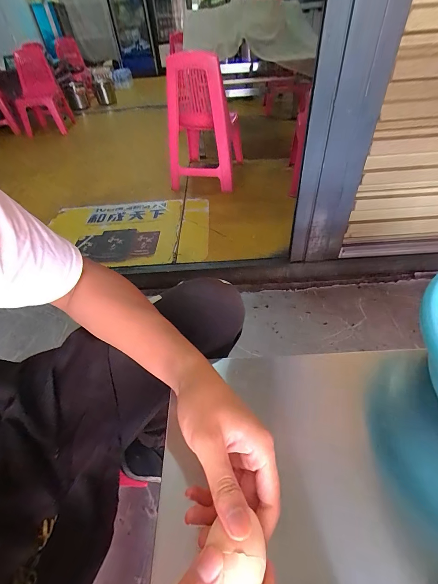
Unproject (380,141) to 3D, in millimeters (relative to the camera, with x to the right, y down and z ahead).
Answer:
(485, -454, 869)

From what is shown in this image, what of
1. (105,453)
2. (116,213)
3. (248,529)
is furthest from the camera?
(116,213)

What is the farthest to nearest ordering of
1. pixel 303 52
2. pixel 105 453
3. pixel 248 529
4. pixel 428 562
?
pixel 303 52 → pixel 105 453 → pixel 428 562 → pixel 248 529

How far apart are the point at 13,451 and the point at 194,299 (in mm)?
296

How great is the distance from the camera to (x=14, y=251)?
0.303m

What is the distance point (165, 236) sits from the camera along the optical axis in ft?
4.645

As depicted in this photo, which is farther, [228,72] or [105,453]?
[228,72]

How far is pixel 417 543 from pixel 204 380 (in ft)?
0.982

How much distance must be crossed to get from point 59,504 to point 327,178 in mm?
1048

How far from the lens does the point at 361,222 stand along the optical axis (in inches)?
42.90

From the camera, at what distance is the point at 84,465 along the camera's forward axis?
38.1 centimetres

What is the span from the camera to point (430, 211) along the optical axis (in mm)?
1043

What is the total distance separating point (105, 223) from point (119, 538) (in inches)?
51.15

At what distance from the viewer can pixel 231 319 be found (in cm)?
43.7

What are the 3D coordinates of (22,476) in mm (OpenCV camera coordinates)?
(-240, 226, 353)

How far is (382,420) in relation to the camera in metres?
0.361

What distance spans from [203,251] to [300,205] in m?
0.463

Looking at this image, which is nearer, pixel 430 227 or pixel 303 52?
pixel 430 227

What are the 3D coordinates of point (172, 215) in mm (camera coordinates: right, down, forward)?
(-256, -419, 1574)

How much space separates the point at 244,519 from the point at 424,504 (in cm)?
25.7

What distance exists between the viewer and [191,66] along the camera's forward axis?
1421 millimetres

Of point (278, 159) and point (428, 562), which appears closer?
point (428, 562)

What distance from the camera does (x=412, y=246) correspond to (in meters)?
1.141
